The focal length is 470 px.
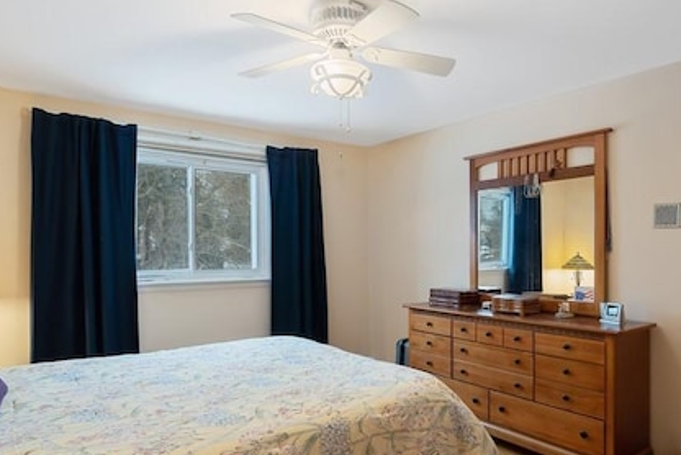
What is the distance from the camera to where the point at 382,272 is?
4556mm

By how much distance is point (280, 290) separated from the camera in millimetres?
4084

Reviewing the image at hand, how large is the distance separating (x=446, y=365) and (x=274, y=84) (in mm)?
2217

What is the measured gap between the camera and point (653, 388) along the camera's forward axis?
8.23 feet

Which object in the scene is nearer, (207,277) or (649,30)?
(649,30)

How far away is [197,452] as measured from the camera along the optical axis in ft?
4.50

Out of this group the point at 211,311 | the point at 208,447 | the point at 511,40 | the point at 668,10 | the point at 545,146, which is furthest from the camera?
the point at 211,311

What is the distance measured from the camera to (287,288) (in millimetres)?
4099

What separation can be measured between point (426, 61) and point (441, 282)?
2.29m

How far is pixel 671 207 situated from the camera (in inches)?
97.9

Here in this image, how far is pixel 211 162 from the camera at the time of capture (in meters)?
4.02

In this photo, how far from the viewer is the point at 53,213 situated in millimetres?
3274

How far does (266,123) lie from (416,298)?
6.53 feet

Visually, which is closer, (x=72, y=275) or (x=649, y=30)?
(x=649, y=30)

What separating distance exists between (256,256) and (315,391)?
247 cm

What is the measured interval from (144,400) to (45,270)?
184cm

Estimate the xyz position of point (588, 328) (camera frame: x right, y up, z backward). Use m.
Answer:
(1.35, -0.55, -2.42)

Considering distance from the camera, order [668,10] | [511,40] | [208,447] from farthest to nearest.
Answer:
[511,40], [668,10], [208,447]

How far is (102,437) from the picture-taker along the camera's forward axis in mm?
1484

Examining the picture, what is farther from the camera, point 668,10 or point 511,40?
point 511,40

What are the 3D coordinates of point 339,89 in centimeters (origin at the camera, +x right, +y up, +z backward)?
(0, 61, -211)

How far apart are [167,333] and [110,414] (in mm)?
2044

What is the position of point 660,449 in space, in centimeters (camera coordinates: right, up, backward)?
(181, -125, -247)
